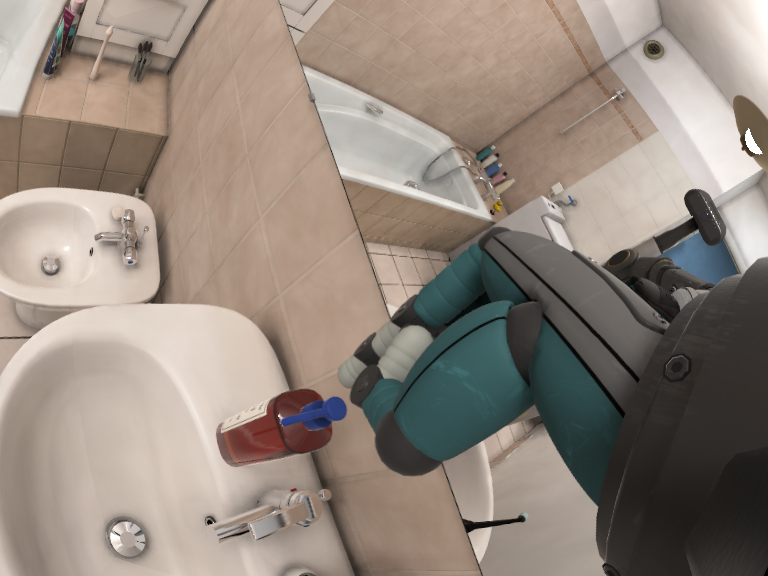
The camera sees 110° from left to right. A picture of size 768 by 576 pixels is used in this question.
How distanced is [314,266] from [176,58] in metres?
1.192

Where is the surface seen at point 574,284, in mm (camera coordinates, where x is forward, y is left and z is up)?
(73, -38, 1)

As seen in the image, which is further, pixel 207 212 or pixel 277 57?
pixel 207 212

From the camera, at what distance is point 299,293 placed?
583 millimetres

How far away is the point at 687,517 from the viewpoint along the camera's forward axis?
2.7cm

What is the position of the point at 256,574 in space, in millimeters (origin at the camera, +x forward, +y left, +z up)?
(410, 167, -375)

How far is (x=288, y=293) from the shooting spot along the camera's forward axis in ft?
1.974

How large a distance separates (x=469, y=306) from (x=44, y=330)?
1.634ft

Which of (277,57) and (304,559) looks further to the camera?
(277,57)

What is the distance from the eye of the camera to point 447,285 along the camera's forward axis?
4.91 inches

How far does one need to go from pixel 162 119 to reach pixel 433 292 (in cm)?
133.6

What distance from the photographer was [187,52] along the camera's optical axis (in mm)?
1062

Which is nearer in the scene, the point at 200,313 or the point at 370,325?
the point at 370,325

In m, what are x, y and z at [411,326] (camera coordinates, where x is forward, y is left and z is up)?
(0.124, -0.009, -0.012)

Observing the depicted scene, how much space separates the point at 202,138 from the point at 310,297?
60.4 centimetres

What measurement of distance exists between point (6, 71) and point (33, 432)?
4.573 feet

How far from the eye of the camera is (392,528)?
0.459 meters

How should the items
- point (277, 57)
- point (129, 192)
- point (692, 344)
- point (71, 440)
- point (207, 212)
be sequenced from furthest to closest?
point (129, 192), point (207, 212), point (277, 57), point (71, 440), point (692, 344)

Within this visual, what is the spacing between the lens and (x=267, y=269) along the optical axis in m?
0.643

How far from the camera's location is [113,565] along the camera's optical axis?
0.371 metres

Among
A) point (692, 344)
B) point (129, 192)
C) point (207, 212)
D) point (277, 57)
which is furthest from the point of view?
point (129, 192)

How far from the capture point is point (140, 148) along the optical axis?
107.4 centimetres

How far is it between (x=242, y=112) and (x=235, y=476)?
676 millimetres
